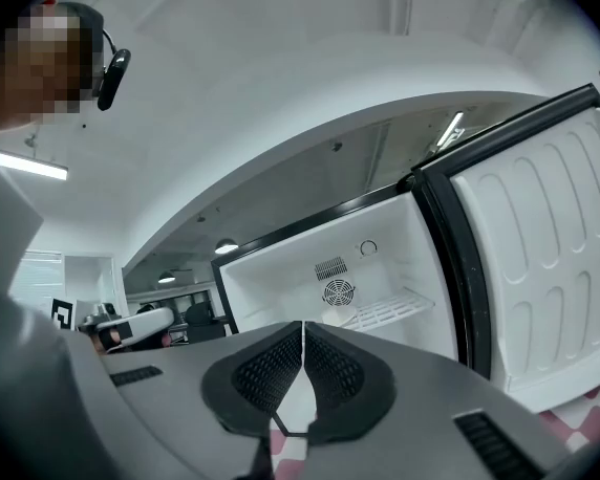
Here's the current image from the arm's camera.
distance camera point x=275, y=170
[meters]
approx. 2.687 meters
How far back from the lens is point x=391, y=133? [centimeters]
approx. 261.6 centimeters
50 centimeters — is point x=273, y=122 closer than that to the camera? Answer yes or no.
no
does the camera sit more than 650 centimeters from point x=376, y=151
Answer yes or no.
no
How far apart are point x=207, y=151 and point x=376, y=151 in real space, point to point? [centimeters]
approx. 326.5 centimeters
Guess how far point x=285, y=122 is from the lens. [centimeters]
approx. 119.0 centimeters
